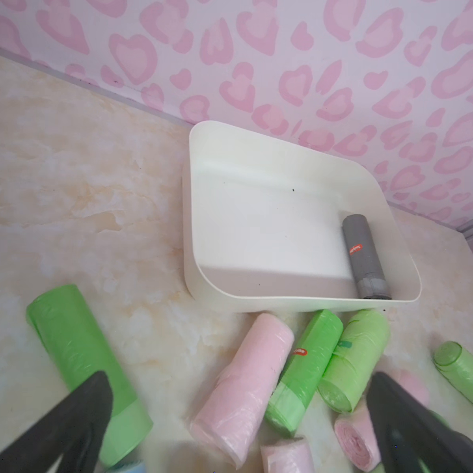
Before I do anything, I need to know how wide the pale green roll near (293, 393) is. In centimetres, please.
It measures about 4.0 centimetres.

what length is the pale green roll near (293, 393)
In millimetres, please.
That's around 146 millimetres.

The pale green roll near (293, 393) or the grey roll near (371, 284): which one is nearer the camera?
Pretty sure it's the pale green roll.

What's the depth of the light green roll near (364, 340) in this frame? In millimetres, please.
That's 345 millimetres.

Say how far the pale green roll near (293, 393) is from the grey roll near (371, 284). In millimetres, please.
It's about 212 millimetres.

